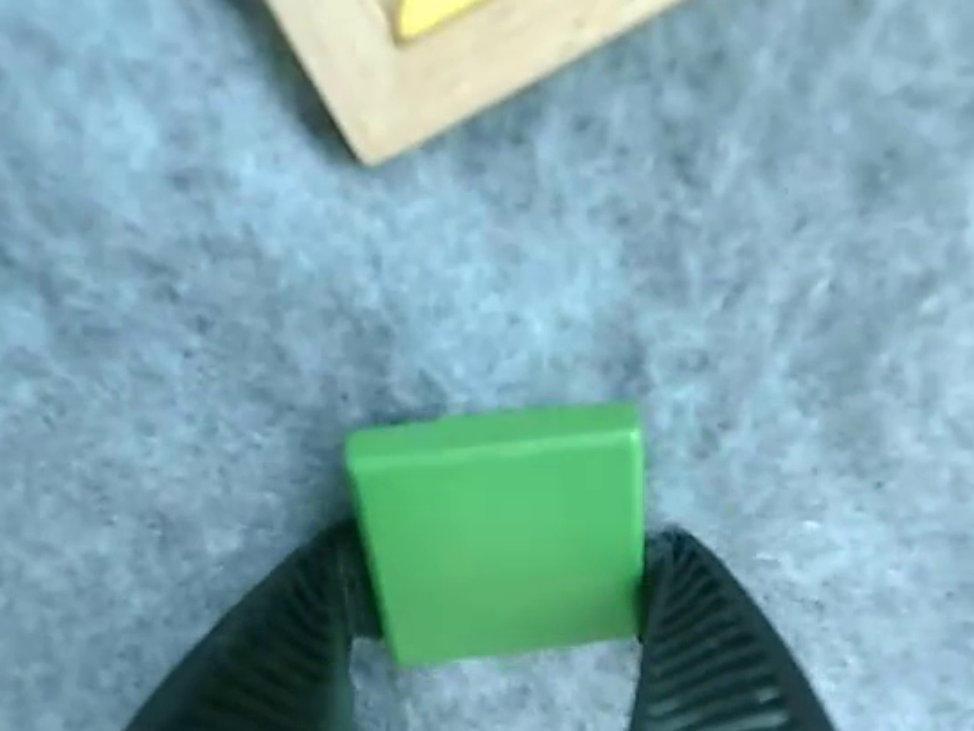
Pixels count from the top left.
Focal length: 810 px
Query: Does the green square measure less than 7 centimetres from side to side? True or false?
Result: true
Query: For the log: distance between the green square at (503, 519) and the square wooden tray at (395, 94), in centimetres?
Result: 5.3 centimetres
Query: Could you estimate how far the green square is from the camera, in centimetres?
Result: 10.3 centimetres
